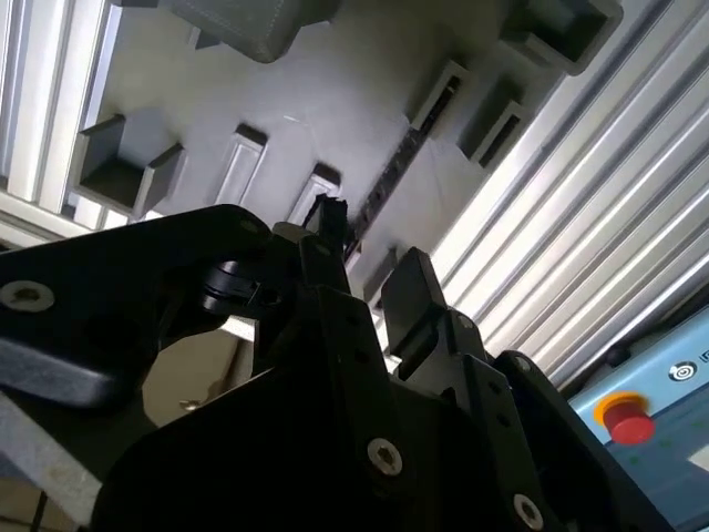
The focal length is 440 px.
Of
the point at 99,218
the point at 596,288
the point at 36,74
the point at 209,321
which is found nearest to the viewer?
the point at 209,321

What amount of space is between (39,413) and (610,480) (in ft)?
0.312

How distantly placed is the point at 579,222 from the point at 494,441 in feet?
0.785

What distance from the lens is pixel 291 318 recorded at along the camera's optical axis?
9.8 centimetres

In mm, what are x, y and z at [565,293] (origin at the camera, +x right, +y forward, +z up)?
(147, 301, -19)

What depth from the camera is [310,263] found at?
107 mm

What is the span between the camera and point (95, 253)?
7.7 centimetres

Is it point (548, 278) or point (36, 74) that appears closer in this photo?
point (36, 74)

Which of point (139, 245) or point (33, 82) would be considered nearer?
point (139, 245)

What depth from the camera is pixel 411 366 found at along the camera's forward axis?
0.396 ft

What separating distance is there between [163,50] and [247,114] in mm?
51

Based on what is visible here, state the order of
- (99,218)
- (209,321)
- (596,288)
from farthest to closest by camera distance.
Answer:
(596,288), (99,218), (209,321)

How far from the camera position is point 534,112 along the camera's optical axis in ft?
0.784

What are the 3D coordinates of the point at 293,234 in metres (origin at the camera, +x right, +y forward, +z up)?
(-0.017, 0.121, 0.008)

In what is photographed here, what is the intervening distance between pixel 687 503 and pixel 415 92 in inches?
16.28

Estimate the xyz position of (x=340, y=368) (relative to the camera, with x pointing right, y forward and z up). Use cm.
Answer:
(-0.2, 7.4, -1.8)

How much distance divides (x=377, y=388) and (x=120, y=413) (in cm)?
4.0

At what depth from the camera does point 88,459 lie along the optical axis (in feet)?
0.187

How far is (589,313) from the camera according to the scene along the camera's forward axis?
1.015ft

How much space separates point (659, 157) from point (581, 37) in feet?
0.340

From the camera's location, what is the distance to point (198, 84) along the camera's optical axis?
0.229 m

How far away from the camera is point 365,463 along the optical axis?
0.060 m

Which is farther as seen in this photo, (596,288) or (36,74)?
(596,288)
